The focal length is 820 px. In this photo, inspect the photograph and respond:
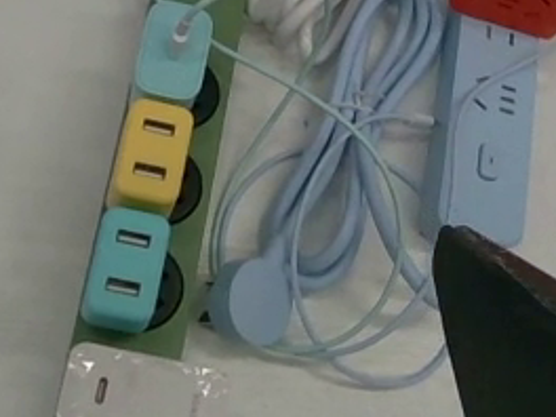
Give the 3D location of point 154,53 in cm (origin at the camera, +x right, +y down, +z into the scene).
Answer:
(-5.0, -6.2, 32.4)

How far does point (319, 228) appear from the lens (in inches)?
15.77

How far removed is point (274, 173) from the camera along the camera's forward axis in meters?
0.401

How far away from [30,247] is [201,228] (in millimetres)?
78

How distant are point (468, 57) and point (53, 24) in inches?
8.17

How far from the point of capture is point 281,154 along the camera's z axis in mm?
402

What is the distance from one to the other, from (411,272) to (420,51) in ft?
0.376

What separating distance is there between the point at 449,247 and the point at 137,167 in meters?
0.192

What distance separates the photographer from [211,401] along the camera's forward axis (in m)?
0.285

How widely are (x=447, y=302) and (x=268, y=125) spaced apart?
0.264 metres

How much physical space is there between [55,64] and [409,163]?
0.600 ft

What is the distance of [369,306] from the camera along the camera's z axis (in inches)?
15.67

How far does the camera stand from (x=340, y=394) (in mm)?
385

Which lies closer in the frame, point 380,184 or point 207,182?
point 207,182

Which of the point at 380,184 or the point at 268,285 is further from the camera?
the point at 380,184

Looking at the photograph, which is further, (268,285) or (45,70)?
(45,70)

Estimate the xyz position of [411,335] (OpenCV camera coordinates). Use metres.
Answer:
(0.062, 0.059, 0.400)

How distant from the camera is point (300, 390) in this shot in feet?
1.252

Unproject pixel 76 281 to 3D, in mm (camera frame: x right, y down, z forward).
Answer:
(-90, 32, 369)

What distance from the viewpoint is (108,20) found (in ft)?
1.315

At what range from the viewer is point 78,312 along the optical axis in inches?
13.40
